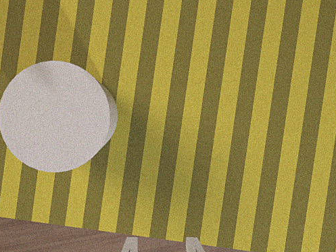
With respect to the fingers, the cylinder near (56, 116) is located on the left.
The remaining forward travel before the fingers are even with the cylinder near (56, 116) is 5 centimetres.
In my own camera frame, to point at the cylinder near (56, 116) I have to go up.
